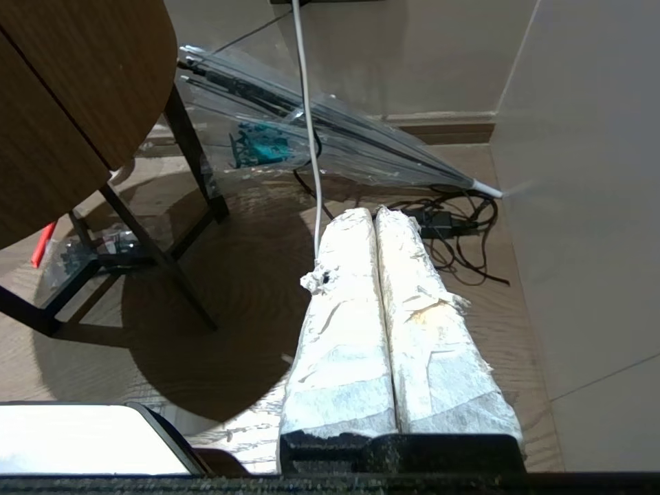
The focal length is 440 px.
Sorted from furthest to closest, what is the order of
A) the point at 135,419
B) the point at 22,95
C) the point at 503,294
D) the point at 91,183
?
the point at 503,294 > the point at 135,419 > the point at 91,183 > the point at 22,95

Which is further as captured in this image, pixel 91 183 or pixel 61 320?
pixel 61 320

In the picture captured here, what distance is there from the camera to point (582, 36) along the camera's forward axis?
1.710 ft

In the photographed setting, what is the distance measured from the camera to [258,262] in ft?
2.621

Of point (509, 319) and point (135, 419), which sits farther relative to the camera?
point (509, 319)

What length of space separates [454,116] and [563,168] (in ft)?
1.063

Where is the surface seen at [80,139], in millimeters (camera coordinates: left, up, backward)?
(185, 79, -328)

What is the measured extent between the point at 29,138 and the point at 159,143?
660 mm

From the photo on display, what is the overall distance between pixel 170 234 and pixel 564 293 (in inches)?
26.59

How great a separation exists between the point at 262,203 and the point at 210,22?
0.318m

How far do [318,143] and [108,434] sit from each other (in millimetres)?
532

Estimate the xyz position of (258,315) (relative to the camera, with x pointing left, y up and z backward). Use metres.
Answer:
(0.121, -0.116, -0.755)

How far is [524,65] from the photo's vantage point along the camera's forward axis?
69.9 cm

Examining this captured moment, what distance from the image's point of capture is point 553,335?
2.060 feet

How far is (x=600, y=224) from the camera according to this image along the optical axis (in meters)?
0.499

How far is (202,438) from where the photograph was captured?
0.668 meters

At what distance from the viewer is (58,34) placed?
0.909 feet

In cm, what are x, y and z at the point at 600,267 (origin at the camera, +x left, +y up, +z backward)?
(-31.0, -2.3, -50.2)

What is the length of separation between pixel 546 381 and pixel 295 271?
438mm

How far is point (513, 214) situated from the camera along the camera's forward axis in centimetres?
77.4

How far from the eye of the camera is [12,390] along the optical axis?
28.25 inches

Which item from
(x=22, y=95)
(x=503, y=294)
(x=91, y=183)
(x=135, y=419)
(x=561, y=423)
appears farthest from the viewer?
(x=503, y=294)

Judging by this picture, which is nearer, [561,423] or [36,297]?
[561,423]
